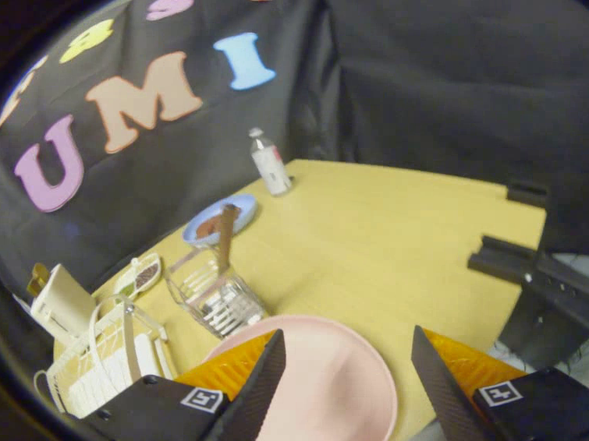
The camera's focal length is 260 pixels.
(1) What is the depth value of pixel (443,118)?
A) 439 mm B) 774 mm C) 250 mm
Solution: B) 774 mm
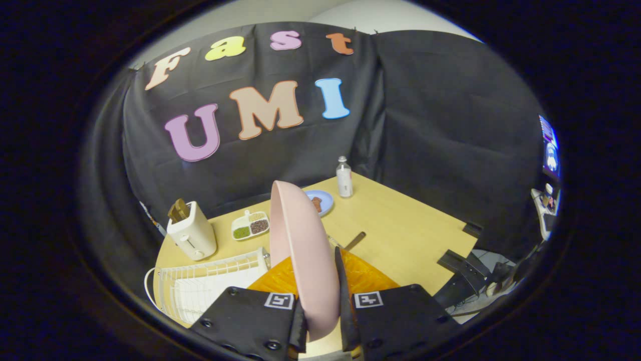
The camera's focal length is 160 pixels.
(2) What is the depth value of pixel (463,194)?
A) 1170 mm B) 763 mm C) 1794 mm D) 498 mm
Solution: B) 763 mm
